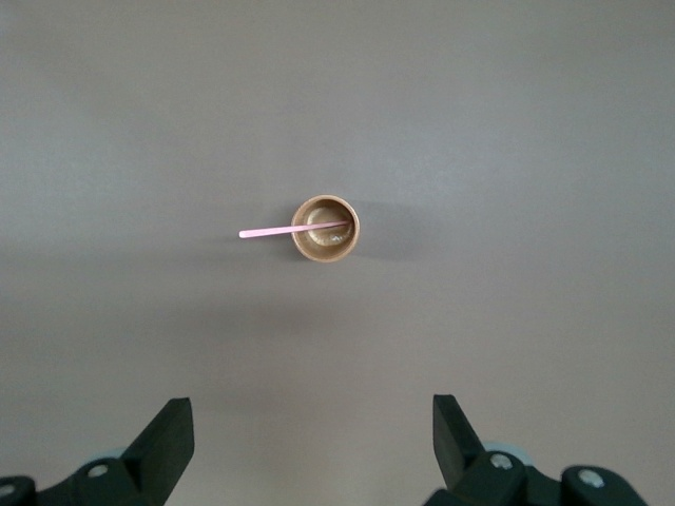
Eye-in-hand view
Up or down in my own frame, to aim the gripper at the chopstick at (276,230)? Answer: up
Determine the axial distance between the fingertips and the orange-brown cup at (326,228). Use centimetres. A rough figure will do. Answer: 44
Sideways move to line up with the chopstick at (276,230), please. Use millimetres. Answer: left 72
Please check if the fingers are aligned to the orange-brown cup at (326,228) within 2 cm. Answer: No
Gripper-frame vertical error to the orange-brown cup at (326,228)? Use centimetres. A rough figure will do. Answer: up 5
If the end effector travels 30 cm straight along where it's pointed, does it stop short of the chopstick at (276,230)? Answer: Yes
